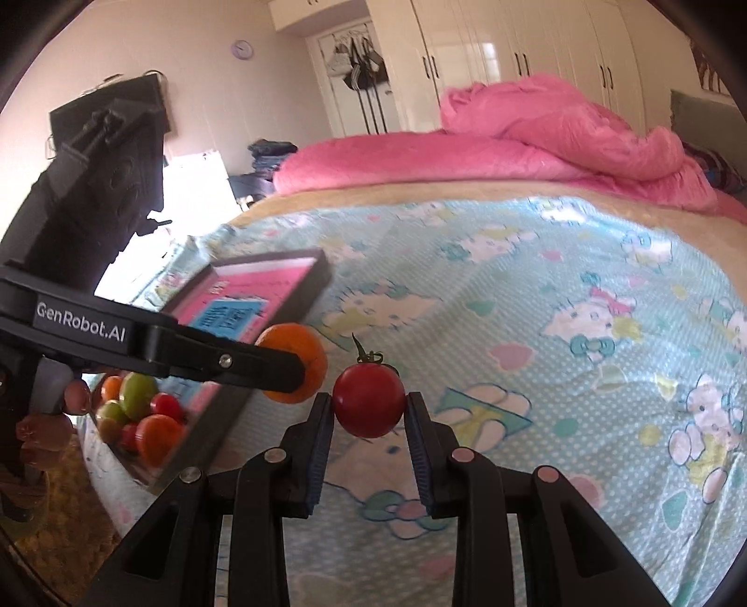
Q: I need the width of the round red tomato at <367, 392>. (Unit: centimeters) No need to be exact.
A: About 3 cm.
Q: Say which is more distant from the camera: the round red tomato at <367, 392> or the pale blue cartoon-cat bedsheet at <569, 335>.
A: The pale blue cartoon-cat bedsheet.
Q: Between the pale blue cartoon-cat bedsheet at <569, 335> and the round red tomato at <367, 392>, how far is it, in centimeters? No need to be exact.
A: About 18 cm.
